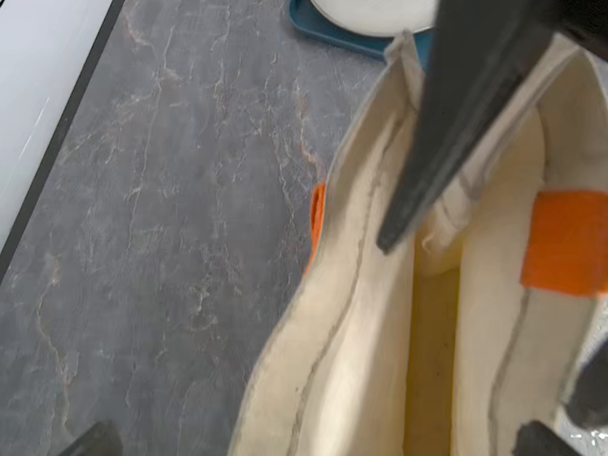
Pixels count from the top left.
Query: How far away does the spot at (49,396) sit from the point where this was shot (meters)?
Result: 0.40
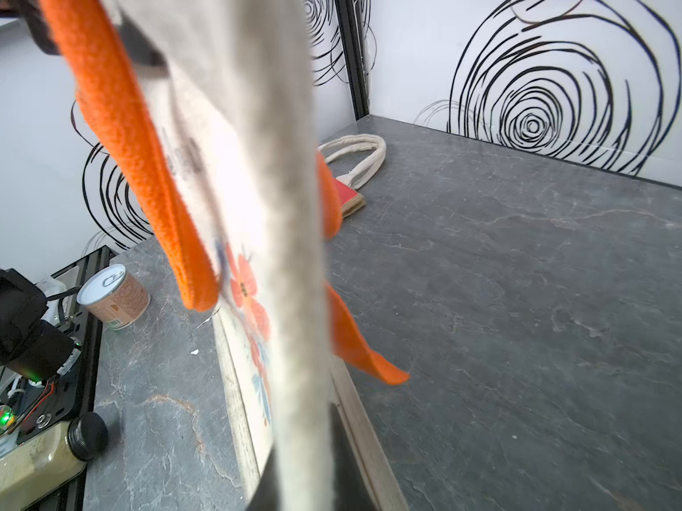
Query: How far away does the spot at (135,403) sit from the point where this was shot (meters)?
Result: 0.32
